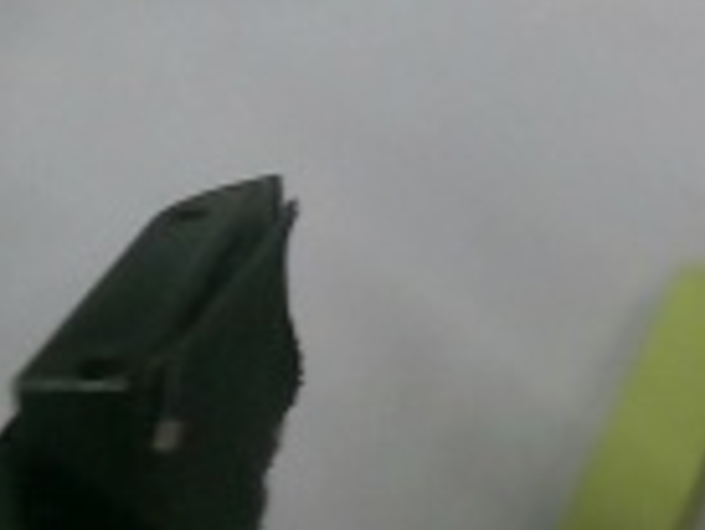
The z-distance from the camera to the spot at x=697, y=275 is six inches.
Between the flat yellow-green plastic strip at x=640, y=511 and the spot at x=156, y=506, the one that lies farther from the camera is the flat yellow-green plastic strip at x=640, y=511.
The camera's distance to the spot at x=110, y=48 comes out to eight inches.
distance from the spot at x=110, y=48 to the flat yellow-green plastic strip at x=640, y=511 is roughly five inches
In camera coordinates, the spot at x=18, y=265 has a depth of seven inches.
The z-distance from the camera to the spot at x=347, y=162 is seven inches.
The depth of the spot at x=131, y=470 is three inches.
